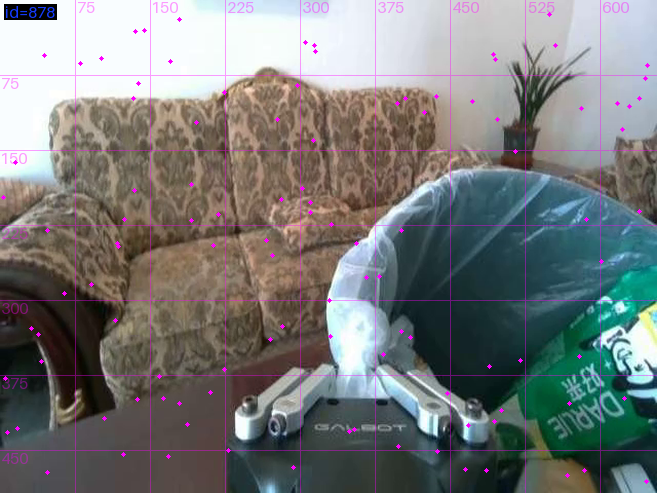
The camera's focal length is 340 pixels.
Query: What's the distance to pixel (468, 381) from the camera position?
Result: 0.32 m
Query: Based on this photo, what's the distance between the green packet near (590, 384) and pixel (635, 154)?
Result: 1.67 m
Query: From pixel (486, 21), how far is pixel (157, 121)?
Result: 2.34 m
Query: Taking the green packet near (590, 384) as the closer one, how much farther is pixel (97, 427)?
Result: 0.48 m
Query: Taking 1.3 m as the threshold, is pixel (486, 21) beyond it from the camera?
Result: Yep
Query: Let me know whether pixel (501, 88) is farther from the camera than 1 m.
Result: Yep
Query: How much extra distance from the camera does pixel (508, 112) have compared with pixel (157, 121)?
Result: 1.24 m
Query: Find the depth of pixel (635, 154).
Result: 1.43 m
